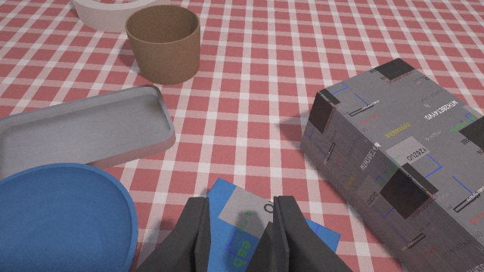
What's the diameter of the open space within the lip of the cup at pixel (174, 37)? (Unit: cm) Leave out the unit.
5.7
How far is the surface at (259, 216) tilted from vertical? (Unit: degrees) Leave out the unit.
90
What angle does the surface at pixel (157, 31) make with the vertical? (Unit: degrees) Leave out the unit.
4
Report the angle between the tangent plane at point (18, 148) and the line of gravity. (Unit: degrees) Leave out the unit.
90
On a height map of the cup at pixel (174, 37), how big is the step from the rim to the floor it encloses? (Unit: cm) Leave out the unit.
3.9
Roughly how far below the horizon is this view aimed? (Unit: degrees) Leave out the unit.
50
